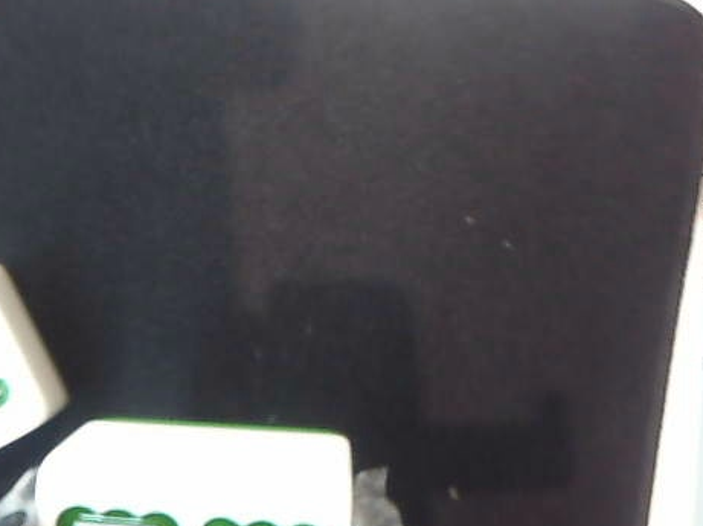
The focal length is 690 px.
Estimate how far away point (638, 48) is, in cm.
16.4
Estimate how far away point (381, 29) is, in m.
0.160
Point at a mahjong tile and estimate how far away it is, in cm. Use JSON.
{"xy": [197, 514], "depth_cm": 9.4}
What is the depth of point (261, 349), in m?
0.150
